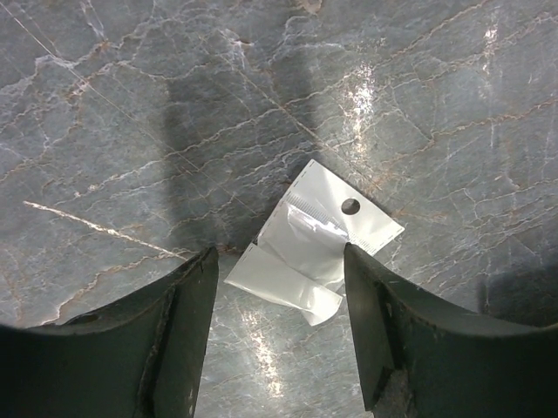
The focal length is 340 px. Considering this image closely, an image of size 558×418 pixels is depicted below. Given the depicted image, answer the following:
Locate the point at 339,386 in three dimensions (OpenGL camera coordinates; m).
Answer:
(0.032, -0.104, -0.200)

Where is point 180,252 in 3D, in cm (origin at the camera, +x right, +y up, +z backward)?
(-4.6, -1.9, -15.0)

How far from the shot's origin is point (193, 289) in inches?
4.25

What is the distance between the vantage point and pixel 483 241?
0.162m

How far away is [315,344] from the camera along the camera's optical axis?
0.598 ft

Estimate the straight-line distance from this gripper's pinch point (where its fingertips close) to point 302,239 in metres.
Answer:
0.012

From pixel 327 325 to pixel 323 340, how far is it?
0.011 m

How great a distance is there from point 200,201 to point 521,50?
5.29 inches

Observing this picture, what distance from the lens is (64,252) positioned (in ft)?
0.474

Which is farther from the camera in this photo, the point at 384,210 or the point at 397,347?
the point at 384,210

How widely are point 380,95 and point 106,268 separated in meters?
0.135

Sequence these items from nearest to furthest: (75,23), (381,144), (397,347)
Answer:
(397,347), (75,23), (381,144)

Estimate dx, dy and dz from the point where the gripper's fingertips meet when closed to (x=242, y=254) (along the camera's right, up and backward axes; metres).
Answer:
(-0.016, 0.000, -0.001)

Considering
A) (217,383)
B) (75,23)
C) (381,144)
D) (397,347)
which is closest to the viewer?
(397,347)

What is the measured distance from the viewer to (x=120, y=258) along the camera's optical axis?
0.148m

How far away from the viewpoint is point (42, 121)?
0.121m

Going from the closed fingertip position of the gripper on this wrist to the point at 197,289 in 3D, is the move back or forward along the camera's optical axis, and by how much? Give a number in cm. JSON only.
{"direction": "back", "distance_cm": 3.5}

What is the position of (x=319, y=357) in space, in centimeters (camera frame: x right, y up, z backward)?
(1.9, -8.1, -18.7)

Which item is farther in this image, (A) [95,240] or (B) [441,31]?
(A) [95,240]

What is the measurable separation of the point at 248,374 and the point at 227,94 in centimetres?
14.8

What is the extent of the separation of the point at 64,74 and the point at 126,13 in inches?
1.19

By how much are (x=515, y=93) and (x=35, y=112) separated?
0.179m

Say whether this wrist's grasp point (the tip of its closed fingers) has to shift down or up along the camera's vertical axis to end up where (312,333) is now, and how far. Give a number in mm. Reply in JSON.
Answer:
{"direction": "down", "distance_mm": 46}

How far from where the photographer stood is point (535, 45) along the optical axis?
124 millimetres

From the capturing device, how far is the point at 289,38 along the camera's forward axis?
11.6 cm

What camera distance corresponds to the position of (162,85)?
11.9 centimetres
